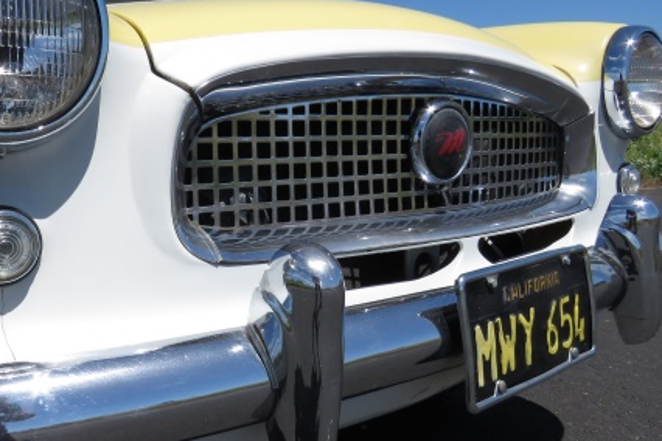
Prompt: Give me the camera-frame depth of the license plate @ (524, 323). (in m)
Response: 1.44 m

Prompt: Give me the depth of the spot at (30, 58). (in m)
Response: 1.15 m

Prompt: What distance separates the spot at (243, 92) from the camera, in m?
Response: 1.31 m

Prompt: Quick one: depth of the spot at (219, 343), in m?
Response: 1.22 m

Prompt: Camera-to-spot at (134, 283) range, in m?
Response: 1.24 m

